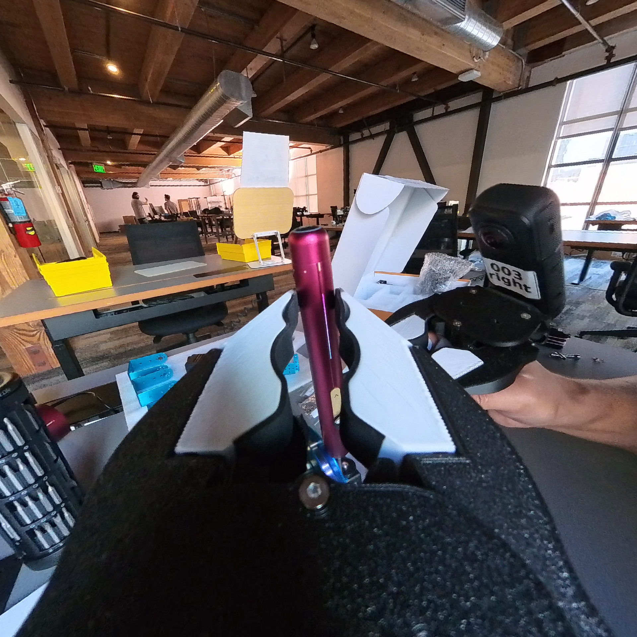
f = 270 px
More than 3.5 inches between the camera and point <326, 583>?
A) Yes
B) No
B
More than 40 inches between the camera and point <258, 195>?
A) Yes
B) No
A
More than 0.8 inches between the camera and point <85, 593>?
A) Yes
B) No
A
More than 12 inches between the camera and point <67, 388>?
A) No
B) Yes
B
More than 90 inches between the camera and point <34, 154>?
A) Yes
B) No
A
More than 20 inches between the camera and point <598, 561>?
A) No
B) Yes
A
